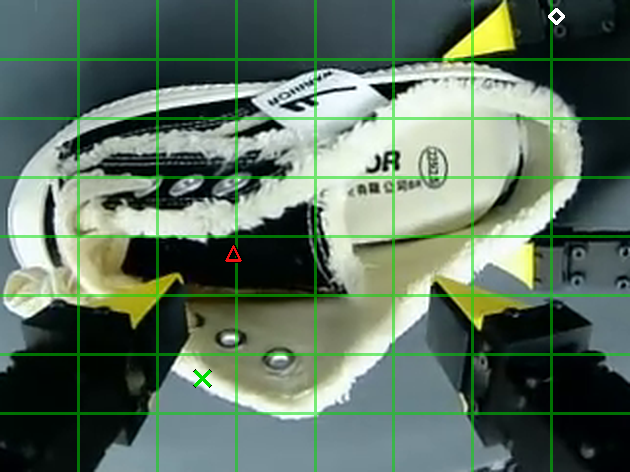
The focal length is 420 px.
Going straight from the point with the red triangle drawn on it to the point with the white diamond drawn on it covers 6 inches.
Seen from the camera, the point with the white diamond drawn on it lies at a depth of 5 inches.
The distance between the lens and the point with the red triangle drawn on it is 5 inches.
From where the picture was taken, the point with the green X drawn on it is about 5 inches away.
